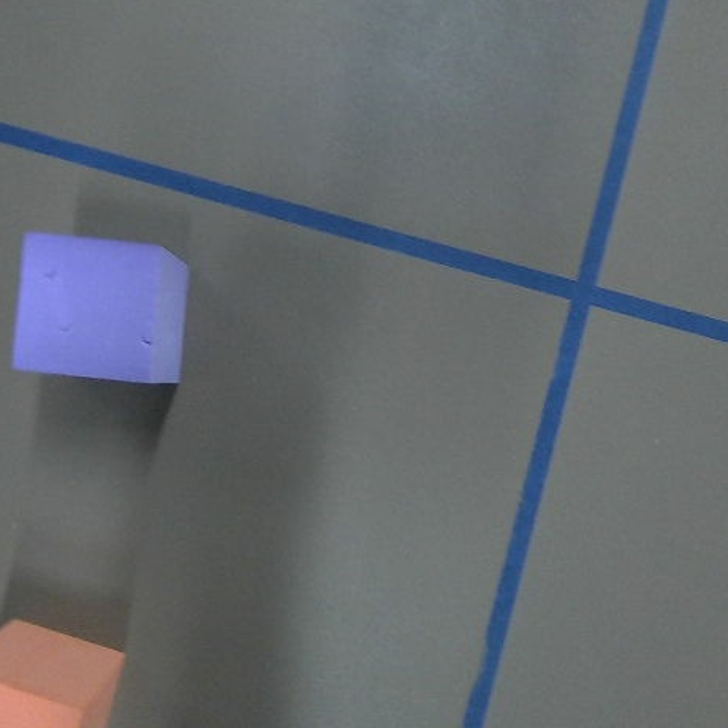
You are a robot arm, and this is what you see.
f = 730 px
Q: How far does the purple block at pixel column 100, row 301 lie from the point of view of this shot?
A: Roughly 31.9 cm from the viewpoint.
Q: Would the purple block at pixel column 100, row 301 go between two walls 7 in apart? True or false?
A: True
